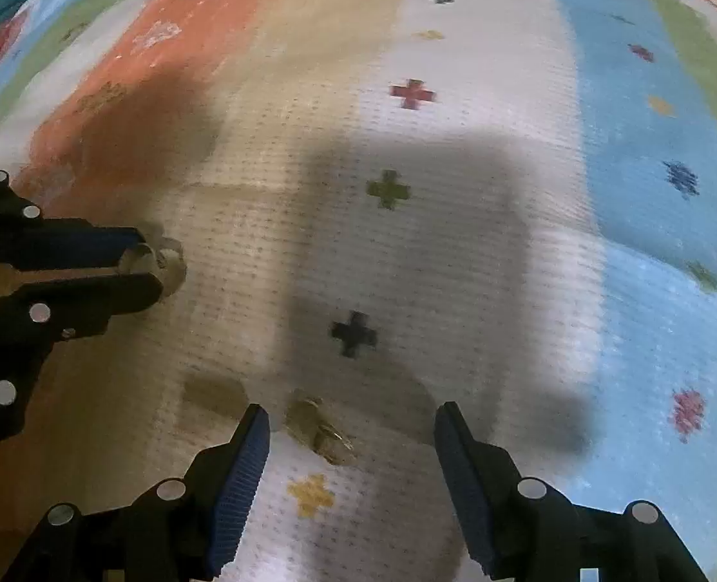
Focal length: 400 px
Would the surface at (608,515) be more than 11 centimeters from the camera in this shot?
No.
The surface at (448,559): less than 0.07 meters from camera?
No.
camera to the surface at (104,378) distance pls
That's 0.133 meters.
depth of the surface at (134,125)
About 0.178 meters.
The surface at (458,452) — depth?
About 0.091 meters from the camera.
